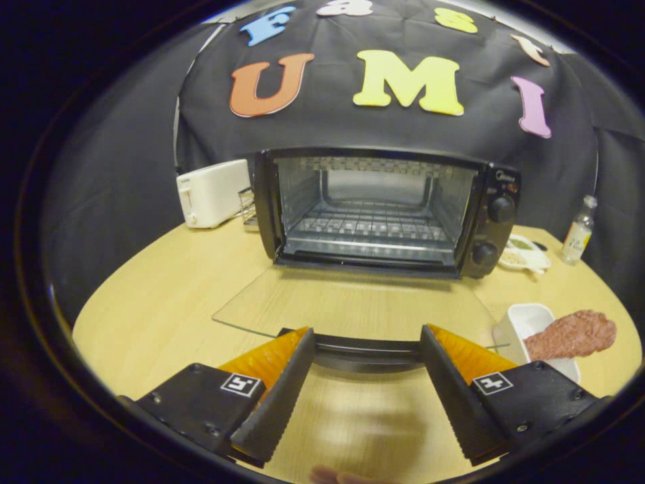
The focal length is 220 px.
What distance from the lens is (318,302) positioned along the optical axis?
26.5 cm

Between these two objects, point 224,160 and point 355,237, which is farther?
point 224,160

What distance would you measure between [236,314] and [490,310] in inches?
13.05

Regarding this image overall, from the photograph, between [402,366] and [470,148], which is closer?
[402,366]

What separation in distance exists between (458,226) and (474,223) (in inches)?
1.21

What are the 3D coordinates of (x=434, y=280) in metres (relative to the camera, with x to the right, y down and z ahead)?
(0.163, 0.066, 0.284)

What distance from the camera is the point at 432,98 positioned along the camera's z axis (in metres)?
0.461

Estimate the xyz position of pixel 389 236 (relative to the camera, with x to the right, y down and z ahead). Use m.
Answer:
(0.107, -0.011, 0.336)

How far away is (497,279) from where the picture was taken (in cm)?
26.1

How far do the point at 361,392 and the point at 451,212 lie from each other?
11.77 inches

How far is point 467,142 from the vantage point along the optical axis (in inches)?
19.20

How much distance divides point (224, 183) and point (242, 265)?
0.967 ft

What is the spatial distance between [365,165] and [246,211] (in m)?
0.390

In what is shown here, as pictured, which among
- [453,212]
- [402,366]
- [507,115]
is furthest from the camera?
[507,115]

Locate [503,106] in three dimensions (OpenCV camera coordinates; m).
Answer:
(0.554, -0.541, 0.369)

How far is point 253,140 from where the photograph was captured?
25.52 inches

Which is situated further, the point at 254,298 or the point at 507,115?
the point at 507,115

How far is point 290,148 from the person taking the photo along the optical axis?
24.6 cm

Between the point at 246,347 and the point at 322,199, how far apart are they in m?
0.375

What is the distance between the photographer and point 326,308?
0.831ft

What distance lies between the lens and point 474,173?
20.1 centimetres

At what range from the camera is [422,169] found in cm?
22.8

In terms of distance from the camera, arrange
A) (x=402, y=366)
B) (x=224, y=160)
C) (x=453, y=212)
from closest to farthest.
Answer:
(x=402, y=366) → (x=453, y=212) → (x=224, y=160)
